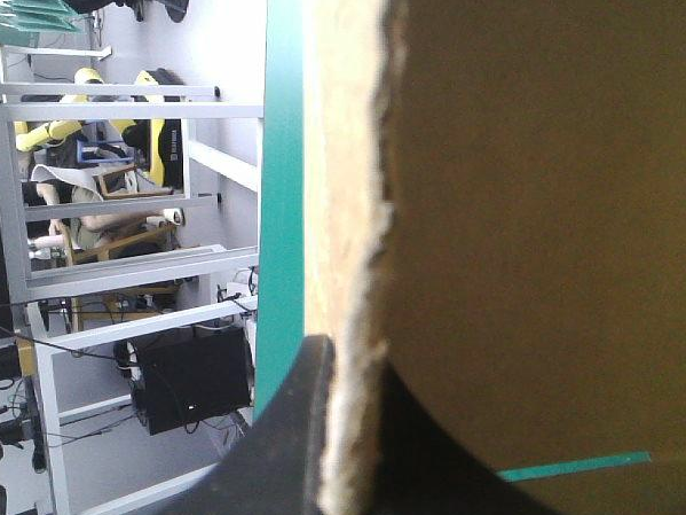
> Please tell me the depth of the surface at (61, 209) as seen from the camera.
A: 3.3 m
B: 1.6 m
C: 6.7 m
A
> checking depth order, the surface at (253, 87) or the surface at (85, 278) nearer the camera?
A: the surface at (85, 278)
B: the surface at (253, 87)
A
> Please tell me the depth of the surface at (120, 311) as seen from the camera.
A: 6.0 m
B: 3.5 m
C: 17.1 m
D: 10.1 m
B
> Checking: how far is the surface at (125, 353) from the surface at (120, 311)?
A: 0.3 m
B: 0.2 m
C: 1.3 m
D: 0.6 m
C
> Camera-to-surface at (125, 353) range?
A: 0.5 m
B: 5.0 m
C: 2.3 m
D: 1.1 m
C
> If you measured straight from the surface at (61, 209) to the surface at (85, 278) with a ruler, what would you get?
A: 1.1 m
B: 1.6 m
B
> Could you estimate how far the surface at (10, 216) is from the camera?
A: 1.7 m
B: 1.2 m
A
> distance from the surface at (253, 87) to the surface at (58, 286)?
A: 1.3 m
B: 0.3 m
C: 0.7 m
A
